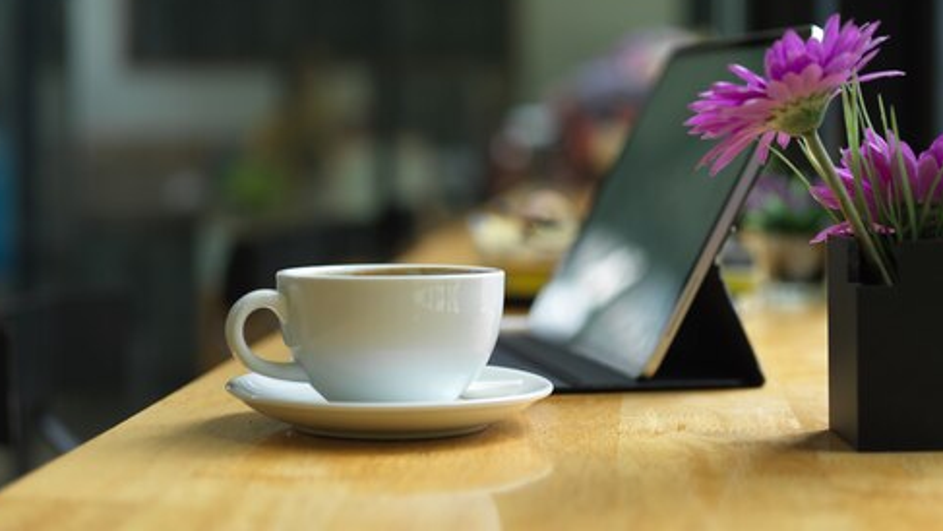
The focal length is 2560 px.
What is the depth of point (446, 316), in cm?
114.4
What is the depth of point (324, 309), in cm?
114.0
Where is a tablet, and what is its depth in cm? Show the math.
Pixel: (647, 243)
Edges: (585, 386), (732, 41)
Span in the image = √((732 − 585)² + (386 − 41)²) = 375 px
Real span ≈ 21.1 cm
Distance from the camera = focal length × real span / span in the image = 2560 × 21.1 / 375 = 144.0 cm
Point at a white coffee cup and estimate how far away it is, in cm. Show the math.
Pixel: (378, 328)
Edges: (227, 332), (498, 326)
Span in the image = √((498 − 227)² + (332 − 326)²) = 271 px
Real span ≈ 12.1 cm
Distance from the camera = focal length × real span / span in the image = 2560 × 12.1 / 271 = 114.3 cm
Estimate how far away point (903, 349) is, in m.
1.120
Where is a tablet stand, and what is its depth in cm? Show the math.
Pixel: (709, 345)
Edges: (698, 386), (717, 268)
Span in the image = √((717 − 698)² + (386 − 268)²) = 120 px
Real span ≈ 6.2 cm
Distance from the camera = focal length × real span / span in the image = 2560 × 6.2 / 120 = 132.3 cm
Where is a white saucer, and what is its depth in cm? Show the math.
Pixel: (394, 417)
Edges: (231, 394), (548, 394)
Span in the image = 548 − 231 = 317 px
Real span ≈ 14.0 cm
Distance from the camera = focal length × real span / span in the image = 2560 × 14.0 / 317 = 113.1 cm
